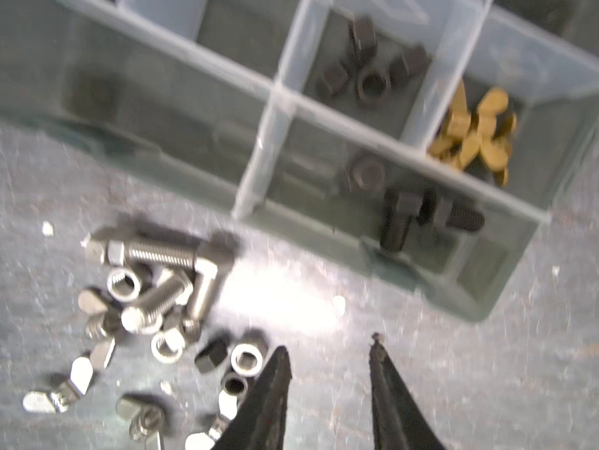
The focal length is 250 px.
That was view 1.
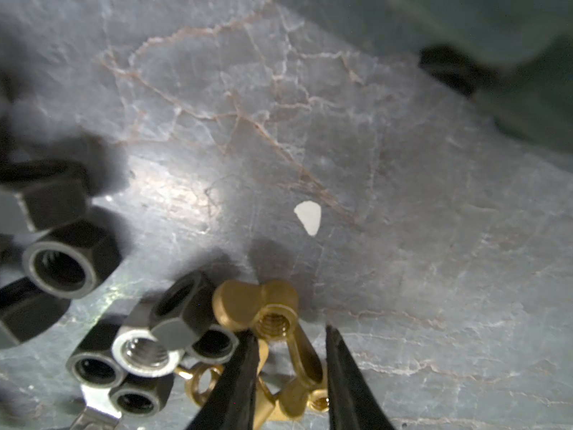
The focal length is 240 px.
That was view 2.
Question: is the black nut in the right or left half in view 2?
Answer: left

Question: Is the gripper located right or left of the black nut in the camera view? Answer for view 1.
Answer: left

